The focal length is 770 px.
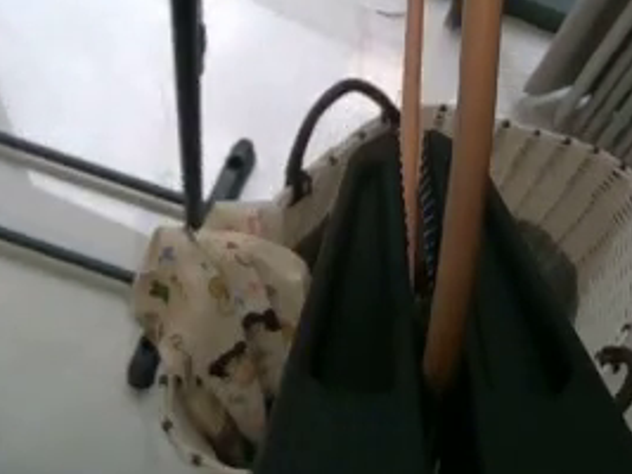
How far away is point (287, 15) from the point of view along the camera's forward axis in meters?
1.335

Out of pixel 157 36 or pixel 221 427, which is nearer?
pixel 221 427

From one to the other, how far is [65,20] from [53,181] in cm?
29.4

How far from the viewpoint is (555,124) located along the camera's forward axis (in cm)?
135.2

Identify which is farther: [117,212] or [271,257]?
[117,212]

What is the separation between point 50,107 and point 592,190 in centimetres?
84.6

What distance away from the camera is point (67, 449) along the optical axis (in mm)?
1083

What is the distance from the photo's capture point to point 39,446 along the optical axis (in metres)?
1.078

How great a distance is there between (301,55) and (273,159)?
0.664ft

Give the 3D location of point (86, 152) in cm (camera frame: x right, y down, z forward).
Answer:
(-36.2, -13.6, 122.5)

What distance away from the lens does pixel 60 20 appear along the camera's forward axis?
1.293 m

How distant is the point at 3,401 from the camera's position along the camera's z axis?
1.094 m

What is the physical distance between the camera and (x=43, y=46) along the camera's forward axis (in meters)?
1.276

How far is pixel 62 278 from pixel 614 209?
781 millimetres

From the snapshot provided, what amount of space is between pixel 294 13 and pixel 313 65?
0.361 feet

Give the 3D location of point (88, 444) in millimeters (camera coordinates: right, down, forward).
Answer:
(-309, 281, 1087)

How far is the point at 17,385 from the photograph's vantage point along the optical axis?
3.621 feet

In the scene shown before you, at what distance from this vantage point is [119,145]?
123.3cm

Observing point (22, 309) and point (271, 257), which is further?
point (22, 309)

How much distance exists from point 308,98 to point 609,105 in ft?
1.660

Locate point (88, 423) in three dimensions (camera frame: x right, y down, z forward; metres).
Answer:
(-0.313, 0.254, 1.098)
